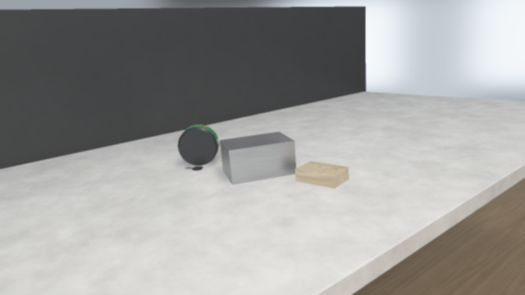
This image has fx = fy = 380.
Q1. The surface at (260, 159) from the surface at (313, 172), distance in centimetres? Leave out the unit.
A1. 10.2

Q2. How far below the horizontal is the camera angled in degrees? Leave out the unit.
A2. 15

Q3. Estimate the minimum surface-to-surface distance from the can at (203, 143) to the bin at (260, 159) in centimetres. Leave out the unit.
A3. 4.6

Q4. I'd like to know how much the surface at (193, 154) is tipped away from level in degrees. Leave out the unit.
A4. 90

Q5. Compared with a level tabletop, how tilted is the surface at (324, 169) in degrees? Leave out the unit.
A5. 4

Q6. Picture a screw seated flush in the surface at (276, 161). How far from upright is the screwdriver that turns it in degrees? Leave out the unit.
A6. 90

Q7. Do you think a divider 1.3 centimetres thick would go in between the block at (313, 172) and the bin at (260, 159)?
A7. yes

